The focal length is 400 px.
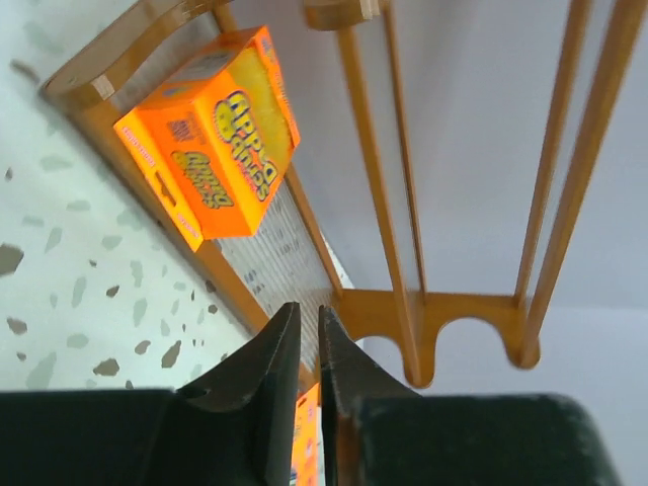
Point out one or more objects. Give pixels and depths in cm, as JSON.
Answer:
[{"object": "orange sponge pack", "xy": [219, 142], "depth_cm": 24.0}]

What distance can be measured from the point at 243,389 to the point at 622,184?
1.792ft

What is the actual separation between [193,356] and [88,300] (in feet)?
0.369

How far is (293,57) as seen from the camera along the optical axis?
15.37 inches

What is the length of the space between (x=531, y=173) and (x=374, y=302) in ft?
0.934

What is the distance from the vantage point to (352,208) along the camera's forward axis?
583mm

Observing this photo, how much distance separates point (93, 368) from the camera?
0.234 metres

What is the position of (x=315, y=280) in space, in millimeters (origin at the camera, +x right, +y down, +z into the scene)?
(-22, 51, 579)

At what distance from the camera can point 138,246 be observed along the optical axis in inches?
10.47

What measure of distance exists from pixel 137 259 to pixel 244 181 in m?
0.090

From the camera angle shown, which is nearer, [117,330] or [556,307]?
[117,330]

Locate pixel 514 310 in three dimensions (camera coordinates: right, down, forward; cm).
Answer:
(25.7, 8.9, 54.7)

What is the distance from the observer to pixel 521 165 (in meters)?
0.463

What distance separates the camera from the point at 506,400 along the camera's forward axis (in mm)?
33

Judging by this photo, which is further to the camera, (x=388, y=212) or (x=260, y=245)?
(x=260, y=245)

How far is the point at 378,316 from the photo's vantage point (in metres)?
0.602

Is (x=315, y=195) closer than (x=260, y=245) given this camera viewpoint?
No

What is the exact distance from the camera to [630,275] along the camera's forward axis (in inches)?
26.32
